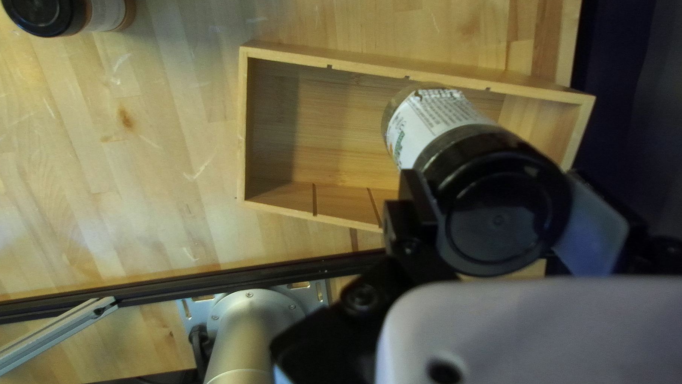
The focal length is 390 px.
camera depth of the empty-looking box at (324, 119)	40.4 cm
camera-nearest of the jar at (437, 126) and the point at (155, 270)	the jar at (437, 126)
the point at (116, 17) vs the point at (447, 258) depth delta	17.3 cm
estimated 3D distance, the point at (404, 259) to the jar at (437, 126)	8.0 cm
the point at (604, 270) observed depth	13.1 cm
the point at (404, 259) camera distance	11.7 cm
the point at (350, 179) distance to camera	43.3 cm
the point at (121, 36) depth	36.3 cm
